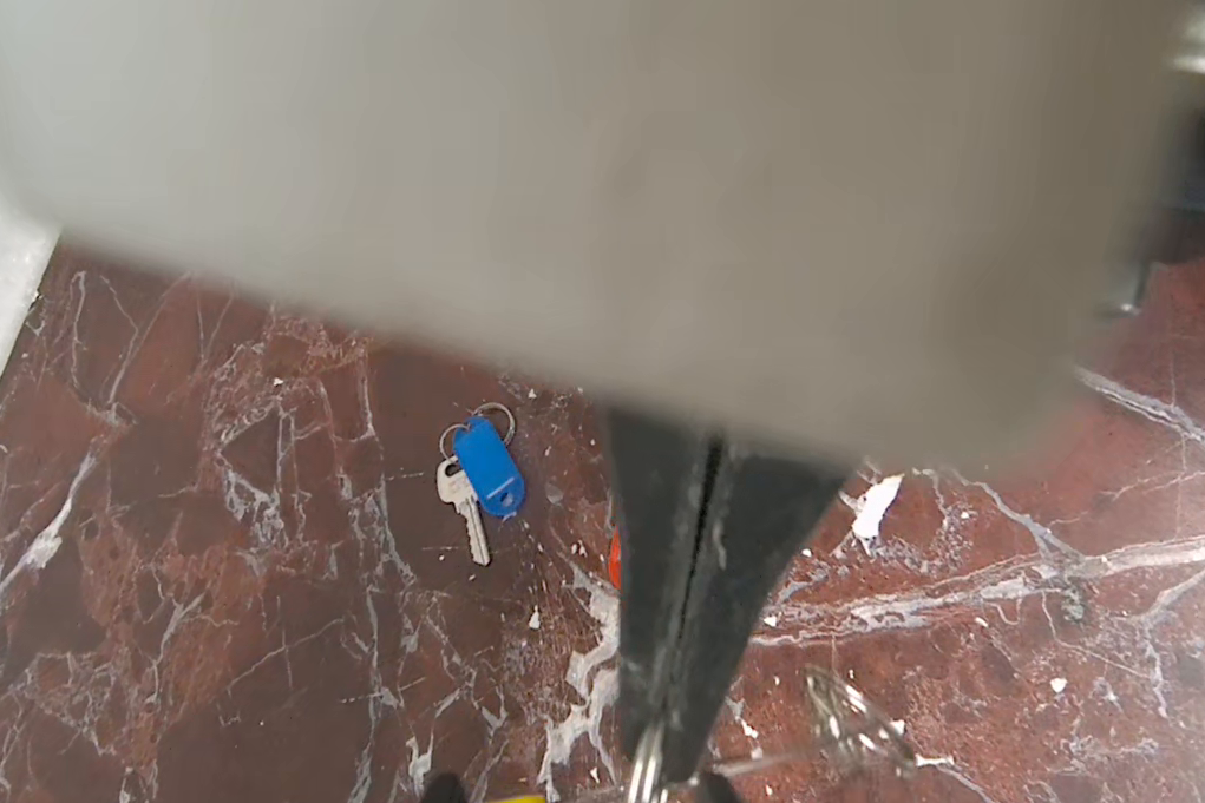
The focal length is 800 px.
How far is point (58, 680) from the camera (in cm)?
41.5
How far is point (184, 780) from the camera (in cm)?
36.6
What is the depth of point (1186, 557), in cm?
26.5
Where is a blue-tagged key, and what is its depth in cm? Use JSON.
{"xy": [477, 446], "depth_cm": 37.2}
